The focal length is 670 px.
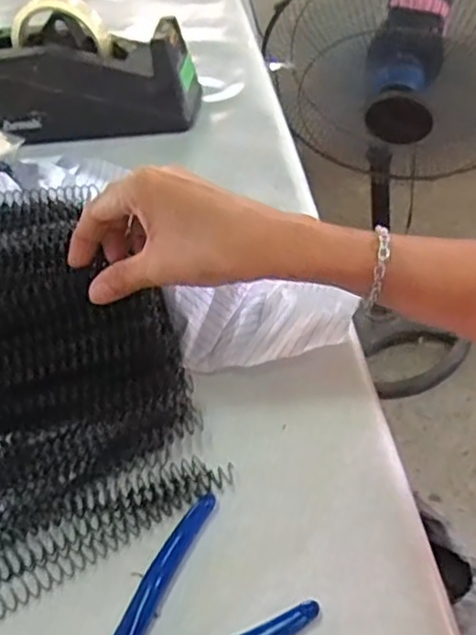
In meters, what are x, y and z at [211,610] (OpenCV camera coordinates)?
(-0.013, 0.149, 0.342)

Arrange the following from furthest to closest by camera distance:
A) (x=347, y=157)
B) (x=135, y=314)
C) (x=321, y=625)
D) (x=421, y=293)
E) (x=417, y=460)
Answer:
1. (x=417, y=460)
2. (x=347, y=157)
3. (x=135, y=314)
4. (x=421, y=293)
5. (x=321, y=625)

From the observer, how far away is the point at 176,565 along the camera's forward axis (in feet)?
1.19

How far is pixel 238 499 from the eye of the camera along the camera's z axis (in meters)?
0.38

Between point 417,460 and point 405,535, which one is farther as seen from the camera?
point 417,460

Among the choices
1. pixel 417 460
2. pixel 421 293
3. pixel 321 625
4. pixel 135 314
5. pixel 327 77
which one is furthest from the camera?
pixel 417 460

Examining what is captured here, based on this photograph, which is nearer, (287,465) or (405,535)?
(405,535)

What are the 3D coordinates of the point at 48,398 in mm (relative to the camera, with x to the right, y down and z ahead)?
(-109, 47, 400)

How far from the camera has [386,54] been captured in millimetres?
863

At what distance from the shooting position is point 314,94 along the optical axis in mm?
971

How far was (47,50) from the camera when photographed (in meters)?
0.61

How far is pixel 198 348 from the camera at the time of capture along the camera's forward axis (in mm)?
453

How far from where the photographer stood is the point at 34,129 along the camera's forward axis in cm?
66.6

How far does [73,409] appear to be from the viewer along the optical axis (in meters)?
0.40

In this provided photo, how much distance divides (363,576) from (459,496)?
0.92m

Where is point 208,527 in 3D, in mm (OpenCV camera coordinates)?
(-16, 117, 374)

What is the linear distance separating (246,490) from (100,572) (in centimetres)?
8.9

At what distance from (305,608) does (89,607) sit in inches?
4.48

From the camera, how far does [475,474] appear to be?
1202mm

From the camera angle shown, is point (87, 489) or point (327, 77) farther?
point (327, 77)

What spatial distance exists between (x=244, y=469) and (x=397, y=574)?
0.345ft

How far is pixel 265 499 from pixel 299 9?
67.0cm

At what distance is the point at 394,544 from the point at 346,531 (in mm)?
26
